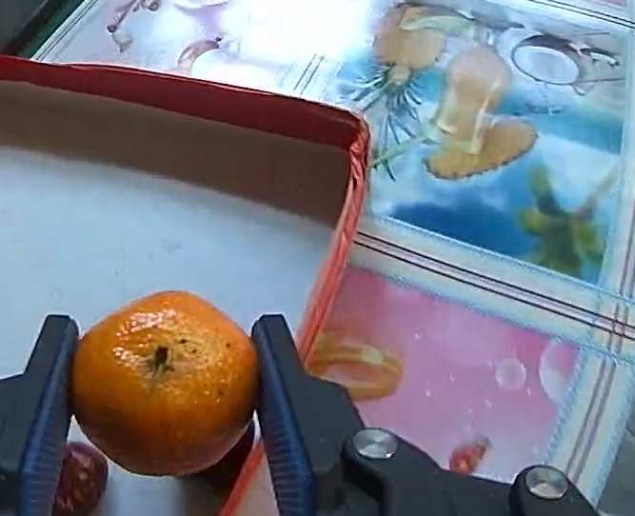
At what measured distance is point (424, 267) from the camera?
7.53 inches

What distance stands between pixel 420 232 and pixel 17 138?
0.583ft

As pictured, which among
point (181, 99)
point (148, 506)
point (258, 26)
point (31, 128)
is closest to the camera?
point (148, 506)

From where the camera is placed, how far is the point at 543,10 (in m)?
0.24

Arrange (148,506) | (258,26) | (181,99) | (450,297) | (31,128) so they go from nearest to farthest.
1. (148,506)
2. (450,297)
3. (181,99)
4. (31,128)
5. (258,26)

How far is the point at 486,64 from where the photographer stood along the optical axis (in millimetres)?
230

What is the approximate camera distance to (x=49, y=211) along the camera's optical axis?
0.699 ft

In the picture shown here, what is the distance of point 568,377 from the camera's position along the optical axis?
167 millimetres

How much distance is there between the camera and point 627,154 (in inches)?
7.89

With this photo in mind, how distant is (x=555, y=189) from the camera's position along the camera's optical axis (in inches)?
7.80

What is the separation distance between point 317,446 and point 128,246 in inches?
5.51

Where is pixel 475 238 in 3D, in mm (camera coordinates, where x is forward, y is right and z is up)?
(194, 54, 5)

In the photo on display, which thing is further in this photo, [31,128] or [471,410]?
[31,128]

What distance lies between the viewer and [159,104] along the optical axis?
21.5cm

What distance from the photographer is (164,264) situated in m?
0.20

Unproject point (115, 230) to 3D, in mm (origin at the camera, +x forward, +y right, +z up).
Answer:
(206, -74, 9)

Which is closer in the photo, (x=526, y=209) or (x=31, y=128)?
(x=526, y=209)

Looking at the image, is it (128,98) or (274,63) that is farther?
(274,63)

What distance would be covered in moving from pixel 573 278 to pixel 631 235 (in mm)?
30

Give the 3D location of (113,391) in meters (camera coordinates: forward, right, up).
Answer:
(0.097, -0.035, -0.024)

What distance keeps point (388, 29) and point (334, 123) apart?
8.3cm

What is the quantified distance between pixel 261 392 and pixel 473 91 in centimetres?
16.3

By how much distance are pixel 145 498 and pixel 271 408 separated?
8.7 cm
